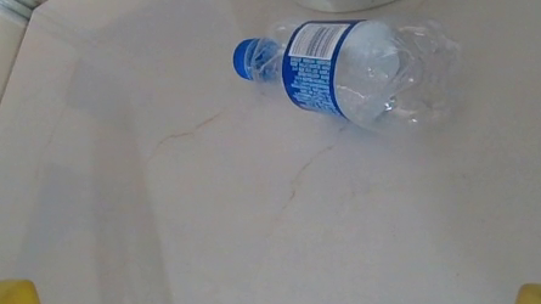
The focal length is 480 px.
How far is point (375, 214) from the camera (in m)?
0.267
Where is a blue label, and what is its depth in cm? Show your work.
Position in the image: (311, 54)
Opposite edges: (309, 109), (325, 22)
Size in pixels = √((325 − 309)² + (109 − 22)²) = 88 px
Real size ≈ 5.0 cm
Distance from the camera = focal length × real size ÷ size in pixels = 480 × 5.0 ÷ 88 = 27.3 cm
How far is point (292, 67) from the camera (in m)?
0.274
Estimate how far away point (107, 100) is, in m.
0.505
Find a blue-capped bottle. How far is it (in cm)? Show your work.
Position in the image: (378, 74)
Opposite edges: (344, 21), (349, 120)
Size in pixels = √((349 − 344)² + (120 − 21)²) = 99 px
Real size ≈ 5.3 cm
Distance from the camera = focal length × real size ÷ size in pixels = 480 × 5.3 ÷ 99 = 25.7 cm
